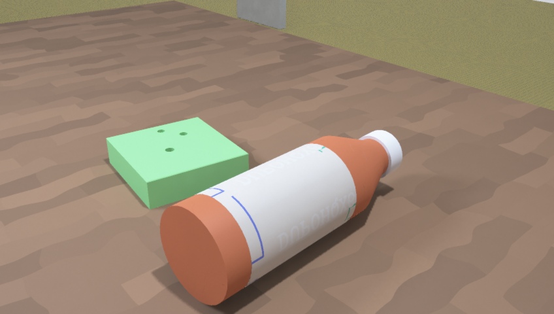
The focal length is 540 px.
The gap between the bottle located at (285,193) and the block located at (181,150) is 4.5 centimetres.
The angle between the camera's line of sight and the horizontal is 27°.
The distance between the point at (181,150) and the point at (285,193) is 12.7 centimetres.
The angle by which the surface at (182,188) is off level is 90°.
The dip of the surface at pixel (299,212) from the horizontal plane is 63°.
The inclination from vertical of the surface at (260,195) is 65°.
